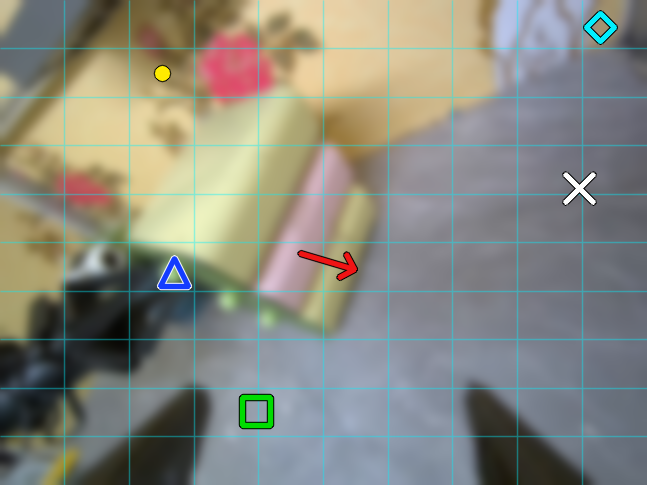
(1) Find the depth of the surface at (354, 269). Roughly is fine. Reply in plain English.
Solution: The depth is 39 cm.
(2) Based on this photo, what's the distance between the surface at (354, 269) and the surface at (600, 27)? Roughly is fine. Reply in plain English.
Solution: 48 cm or so.
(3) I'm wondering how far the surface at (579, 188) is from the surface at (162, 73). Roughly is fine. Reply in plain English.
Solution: I'd say 63 cm.
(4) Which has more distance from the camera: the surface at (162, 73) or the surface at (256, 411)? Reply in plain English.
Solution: That's the surface at (162, 73).
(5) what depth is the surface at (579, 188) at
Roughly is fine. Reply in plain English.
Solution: About 30 cm from the camera.
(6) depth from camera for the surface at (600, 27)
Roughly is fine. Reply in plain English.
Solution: 38 cm.
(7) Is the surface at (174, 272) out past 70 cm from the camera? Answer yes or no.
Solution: no
